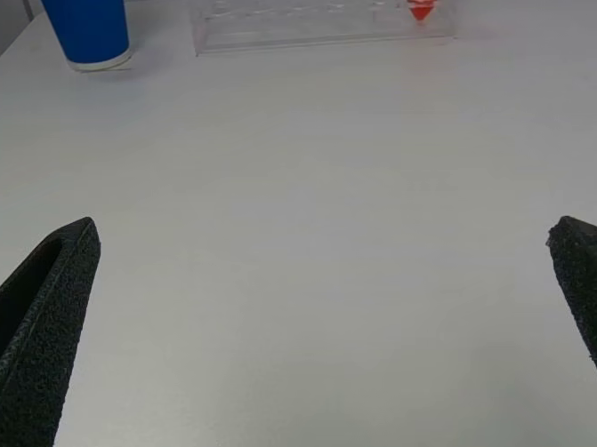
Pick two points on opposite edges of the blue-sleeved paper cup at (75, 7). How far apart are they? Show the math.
Physical size ≈ 6.6 cm
Opposite edges: (46, 11), (124, 2)
Size in pixels = √((124 − 46)² + (11 − 2)²) = 79 px
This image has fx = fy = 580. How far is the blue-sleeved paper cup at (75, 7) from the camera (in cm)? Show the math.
Distance = focal length × physical size / size in pixels = 580 × 6.6 / 79 = 48.5 cm
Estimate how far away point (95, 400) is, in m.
0.25
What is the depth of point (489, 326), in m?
0.27
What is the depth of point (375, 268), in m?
0.30
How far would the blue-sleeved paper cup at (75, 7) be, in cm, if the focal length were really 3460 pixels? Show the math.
Distance = focal length × physical size / size in pixels = 3460 × 6.6 / 79 = 289.1 cm
